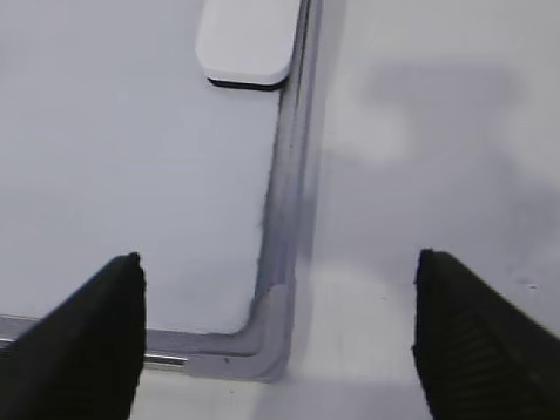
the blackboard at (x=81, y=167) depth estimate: 35.1 centimeters
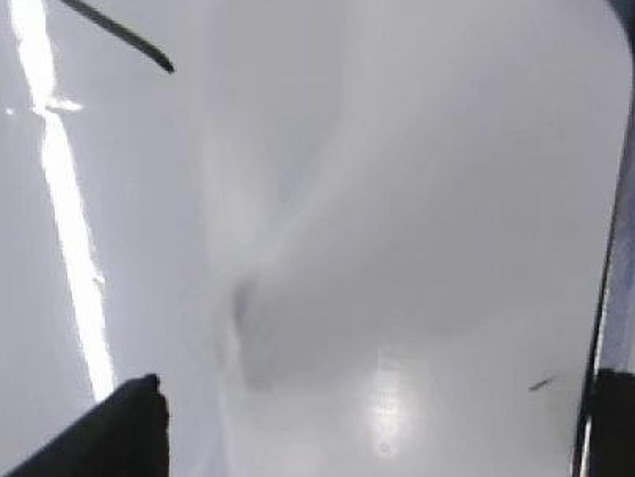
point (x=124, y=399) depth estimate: 10.8 centimeters
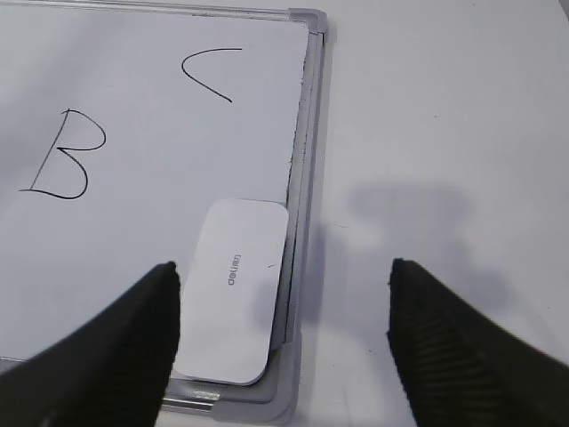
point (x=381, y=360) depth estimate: 30.0 centimeters
